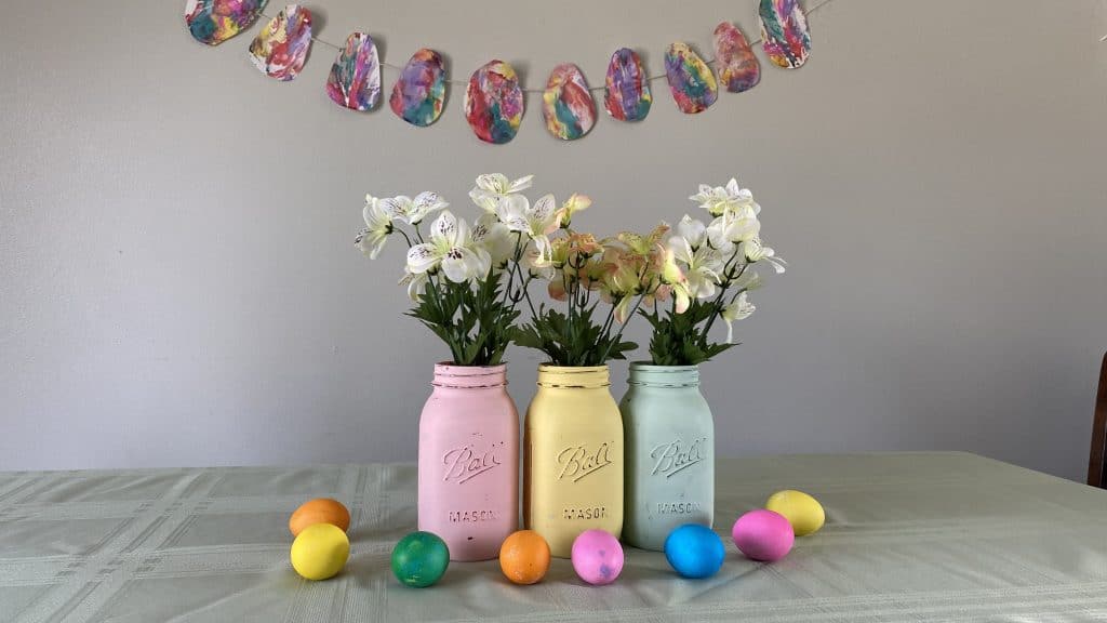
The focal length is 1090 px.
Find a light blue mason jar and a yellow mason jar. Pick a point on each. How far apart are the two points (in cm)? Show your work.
Light blue mason jar: pixel (665, 453), depth ≈ 99.9 cm
Yellow mason jar: pixel (573, 456), depth ≈ 97.4 cm
Offset in the image plane ≈ 8.5 cm
Depth offset = 99.9 − 97.4 = 2.5 cm
Straight-line distance = √(offset in the image plane² + depth offset²) = √(8.5² + 2.5²) = 8.9 cm
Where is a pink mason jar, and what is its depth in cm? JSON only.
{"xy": [469, 461], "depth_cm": 96.8}
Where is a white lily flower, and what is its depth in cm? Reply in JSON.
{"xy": [450, 252], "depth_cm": 95.2}
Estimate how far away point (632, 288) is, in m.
1.01
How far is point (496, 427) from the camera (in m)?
0.98
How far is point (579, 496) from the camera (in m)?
0.98
